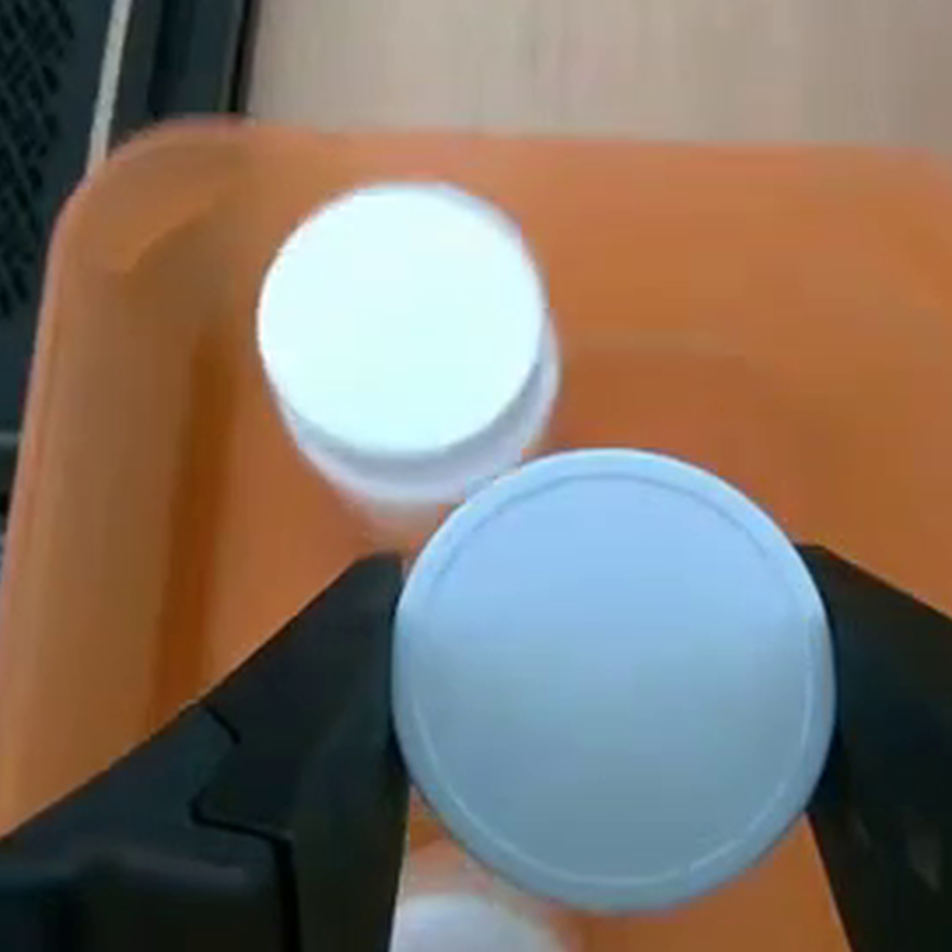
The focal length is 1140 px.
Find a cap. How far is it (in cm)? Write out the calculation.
Pixel: (610, 610)
Edges: (612, 449), (612, 911)
Size in the image = 911 − 449 = 462 px
Real size ≈ 3.6 cm
Depth = focal length × real size / size in the image = 1140 × 3.6 / 462 = 8.9 cm
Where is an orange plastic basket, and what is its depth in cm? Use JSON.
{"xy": [789, 278], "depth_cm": 18.3}
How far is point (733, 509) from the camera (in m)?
0.092
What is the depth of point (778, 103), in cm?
22.3
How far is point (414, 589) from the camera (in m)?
0.092
